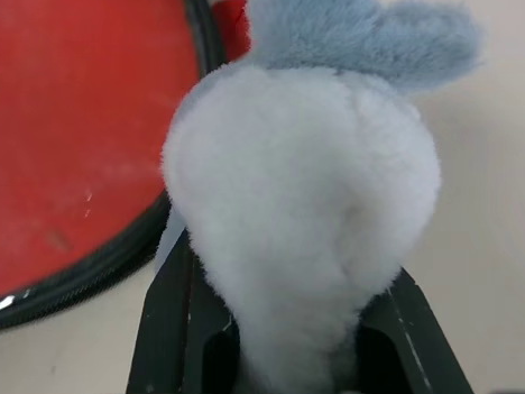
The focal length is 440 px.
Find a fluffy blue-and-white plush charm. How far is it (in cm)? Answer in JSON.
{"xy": [307, 170], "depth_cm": 6.0}
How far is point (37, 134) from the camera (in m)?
0.175
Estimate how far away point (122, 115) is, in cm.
17.6
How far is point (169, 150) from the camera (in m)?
0.069
